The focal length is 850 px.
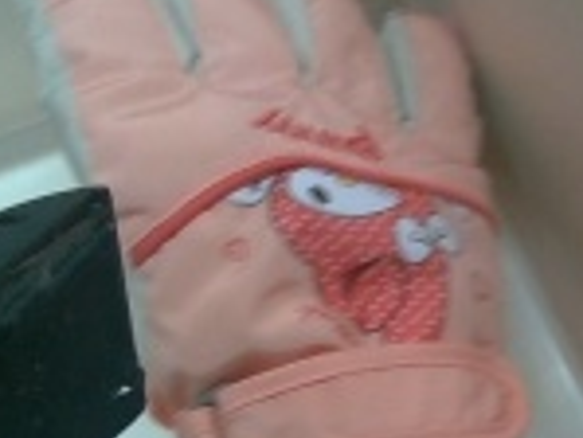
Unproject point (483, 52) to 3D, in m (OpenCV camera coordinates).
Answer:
(0.056, -0.048, 0.242)

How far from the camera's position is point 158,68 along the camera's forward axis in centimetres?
22.1

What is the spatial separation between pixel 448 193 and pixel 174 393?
0.255ft

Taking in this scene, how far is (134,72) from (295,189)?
52 millimetres

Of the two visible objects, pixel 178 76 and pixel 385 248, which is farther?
pixel 178 76

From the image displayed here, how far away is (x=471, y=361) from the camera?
175 mm

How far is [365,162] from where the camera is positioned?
20.3cm

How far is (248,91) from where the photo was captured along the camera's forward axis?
0.21 metres

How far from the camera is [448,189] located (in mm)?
205

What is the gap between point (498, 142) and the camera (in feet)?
0.83

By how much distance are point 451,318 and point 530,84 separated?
69 millimetres

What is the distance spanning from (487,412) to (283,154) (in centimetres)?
7.5

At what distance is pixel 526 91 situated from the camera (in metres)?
0.22

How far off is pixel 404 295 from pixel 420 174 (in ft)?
0.10

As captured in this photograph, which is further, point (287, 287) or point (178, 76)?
point (178, 76)

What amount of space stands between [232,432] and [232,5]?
0.11m

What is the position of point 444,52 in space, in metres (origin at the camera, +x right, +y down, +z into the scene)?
(0.043, -0.047, 0.238)

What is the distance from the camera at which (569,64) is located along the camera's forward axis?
0.19 metres

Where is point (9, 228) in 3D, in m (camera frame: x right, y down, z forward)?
(-0.026, 0.001, 0.088)

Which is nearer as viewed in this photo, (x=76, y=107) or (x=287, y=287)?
(x=287, y=287)

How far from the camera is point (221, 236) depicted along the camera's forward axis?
0.639 ft
